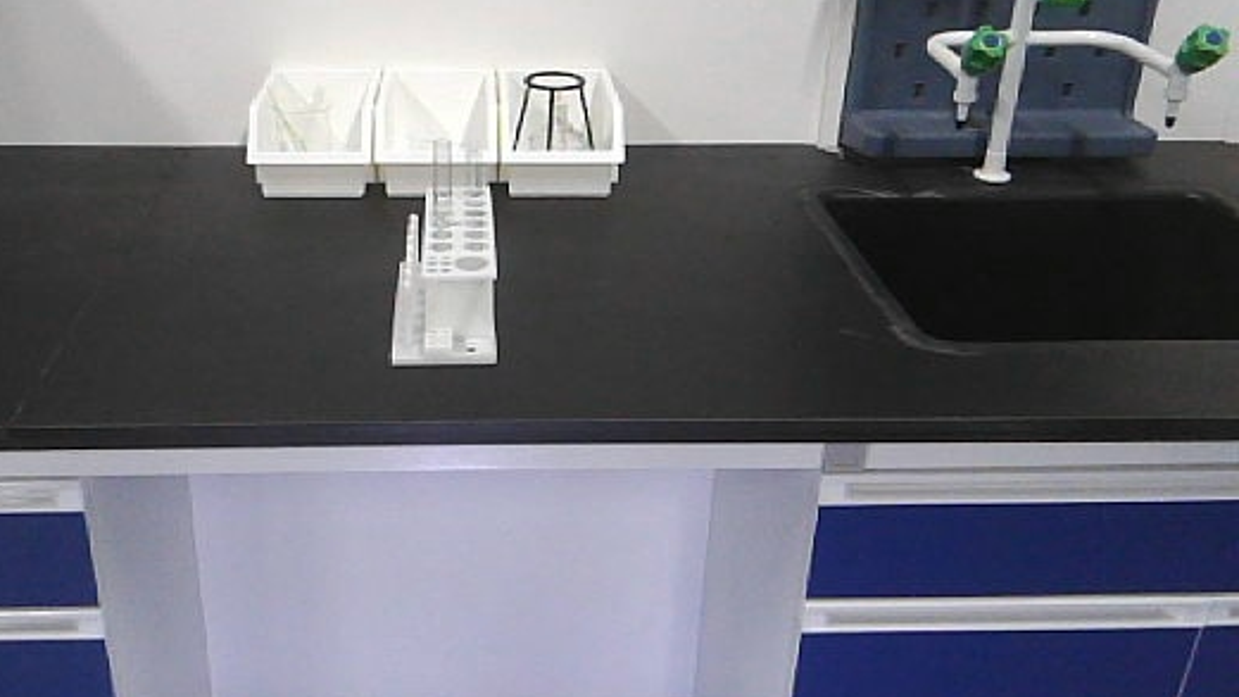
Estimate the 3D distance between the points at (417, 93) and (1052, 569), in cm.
98.5
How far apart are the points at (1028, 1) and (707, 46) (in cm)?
40.2
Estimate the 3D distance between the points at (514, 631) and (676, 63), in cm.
80.9
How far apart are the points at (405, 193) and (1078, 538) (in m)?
0.84
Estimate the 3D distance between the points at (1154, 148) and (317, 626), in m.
1.33
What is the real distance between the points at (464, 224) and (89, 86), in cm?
73.8
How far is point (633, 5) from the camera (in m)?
1.59
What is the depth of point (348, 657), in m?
1.59
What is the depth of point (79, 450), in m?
1.04
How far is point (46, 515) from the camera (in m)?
1.08
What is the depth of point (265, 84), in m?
1.62
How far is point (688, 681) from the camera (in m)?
1.63
